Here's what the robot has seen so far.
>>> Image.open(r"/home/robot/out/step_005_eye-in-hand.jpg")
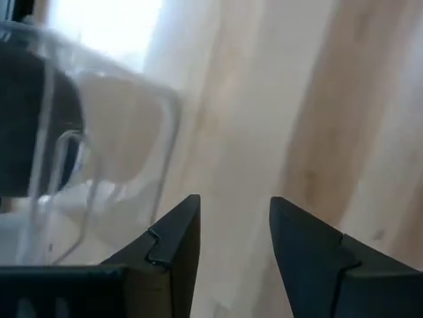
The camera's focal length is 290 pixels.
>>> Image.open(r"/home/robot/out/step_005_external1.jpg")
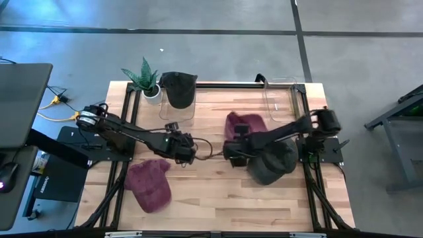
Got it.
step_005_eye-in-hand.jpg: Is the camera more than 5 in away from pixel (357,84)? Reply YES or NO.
YES
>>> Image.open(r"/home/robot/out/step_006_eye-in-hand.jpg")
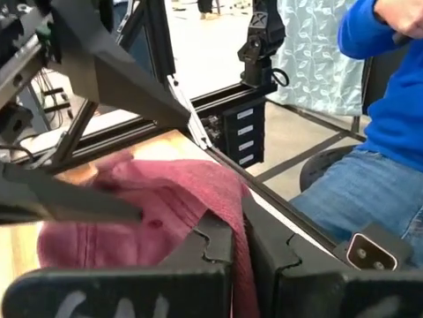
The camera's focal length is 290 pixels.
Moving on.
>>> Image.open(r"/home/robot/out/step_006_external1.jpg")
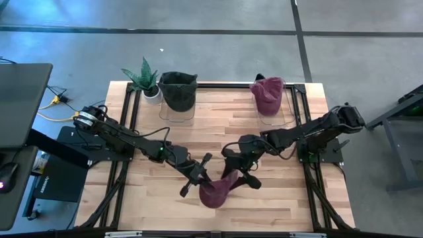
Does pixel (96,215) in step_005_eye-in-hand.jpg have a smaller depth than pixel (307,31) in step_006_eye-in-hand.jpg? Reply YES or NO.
YES
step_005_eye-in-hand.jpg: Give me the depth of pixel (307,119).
6.9 in
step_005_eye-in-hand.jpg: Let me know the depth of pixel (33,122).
9.4 in
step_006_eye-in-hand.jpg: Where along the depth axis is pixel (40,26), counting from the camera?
5.3 in
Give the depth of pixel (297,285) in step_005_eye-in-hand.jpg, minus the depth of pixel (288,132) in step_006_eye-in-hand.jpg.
-82.0 in
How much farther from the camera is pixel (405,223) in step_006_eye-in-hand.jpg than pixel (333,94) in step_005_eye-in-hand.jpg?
11.8 in
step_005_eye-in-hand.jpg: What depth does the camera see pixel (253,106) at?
7.6 in
